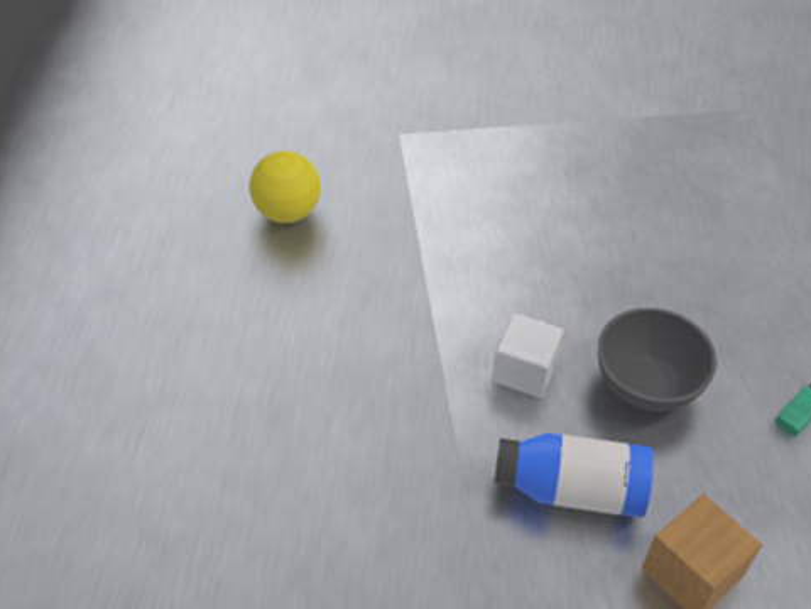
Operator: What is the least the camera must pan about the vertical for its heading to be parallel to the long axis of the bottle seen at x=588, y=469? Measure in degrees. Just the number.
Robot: 83
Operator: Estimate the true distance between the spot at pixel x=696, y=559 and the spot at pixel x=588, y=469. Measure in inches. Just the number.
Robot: 3
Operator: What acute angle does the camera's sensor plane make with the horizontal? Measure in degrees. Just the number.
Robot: 39
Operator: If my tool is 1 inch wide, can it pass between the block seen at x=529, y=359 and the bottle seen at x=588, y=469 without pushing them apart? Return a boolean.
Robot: True
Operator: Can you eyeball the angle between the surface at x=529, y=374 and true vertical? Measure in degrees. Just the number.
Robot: 0
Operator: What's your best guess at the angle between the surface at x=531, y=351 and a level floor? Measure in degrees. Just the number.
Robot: 1
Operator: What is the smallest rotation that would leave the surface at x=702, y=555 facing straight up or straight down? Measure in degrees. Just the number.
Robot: 0
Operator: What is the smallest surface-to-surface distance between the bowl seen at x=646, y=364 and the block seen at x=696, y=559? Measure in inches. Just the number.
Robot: 3
